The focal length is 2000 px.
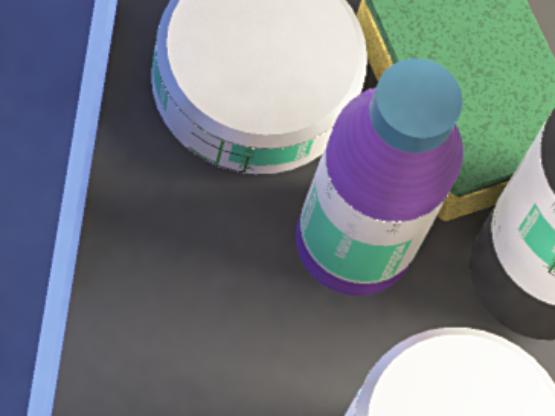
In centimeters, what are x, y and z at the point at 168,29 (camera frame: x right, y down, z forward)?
(-4.3, -7.1, 79.5)

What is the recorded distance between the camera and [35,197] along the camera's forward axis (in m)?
0.80

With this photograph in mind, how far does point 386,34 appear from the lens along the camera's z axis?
2.658ft

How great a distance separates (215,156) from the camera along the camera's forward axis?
2.629ft

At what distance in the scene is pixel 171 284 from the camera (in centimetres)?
79.3

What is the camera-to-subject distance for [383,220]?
72.6 cm

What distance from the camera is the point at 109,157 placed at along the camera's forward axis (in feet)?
2.66

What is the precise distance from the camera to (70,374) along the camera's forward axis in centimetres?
77.3

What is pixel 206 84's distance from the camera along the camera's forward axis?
78.8 cm

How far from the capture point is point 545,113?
805mm
